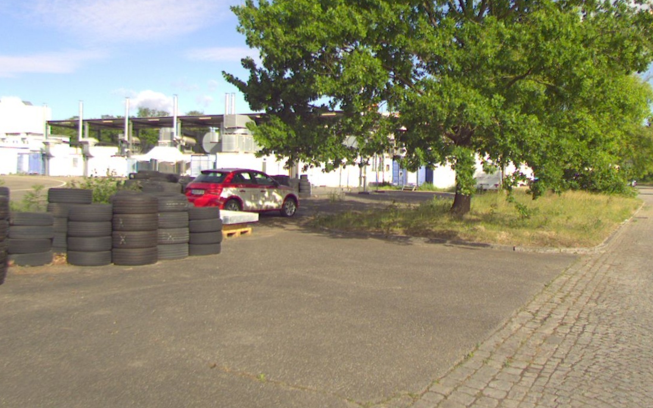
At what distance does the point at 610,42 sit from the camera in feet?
39.6

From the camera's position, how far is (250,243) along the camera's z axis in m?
11.8

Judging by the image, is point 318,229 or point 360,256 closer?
point 360,256

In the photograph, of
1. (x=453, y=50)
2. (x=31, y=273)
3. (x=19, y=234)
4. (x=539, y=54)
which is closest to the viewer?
(x=31, y=273)

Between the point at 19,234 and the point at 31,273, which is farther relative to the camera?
the point at 19,234

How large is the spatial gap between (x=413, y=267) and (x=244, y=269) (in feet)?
8.50

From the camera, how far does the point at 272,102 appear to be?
14.6 m

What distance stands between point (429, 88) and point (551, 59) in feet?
7.73

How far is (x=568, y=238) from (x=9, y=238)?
10.5 meters

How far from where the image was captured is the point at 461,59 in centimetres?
1175

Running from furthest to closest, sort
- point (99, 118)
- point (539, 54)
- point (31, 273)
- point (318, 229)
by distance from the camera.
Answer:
point (99, 118) > point (318, 229) > point (539, 54) > point (31, 273)

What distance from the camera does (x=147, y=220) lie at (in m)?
9.12

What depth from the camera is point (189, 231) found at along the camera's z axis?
10.2 m

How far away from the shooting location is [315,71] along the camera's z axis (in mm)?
13389

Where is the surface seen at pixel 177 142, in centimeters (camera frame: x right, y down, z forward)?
(-1658, -662, 6619)

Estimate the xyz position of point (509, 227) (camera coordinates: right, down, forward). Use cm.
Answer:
(422, 52, 1352)

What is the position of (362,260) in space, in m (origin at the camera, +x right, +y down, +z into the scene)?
(0.59, 0.89, 9.66)

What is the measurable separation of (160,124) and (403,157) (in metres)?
67.8

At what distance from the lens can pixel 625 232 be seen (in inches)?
659

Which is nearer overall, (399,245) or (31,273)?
(31,273)

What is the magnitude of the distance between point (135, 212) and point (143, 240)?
0.44 meters

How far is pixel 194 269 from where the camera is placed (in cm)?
858

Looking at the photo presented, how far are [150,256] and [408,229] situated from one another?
6497 millimetres
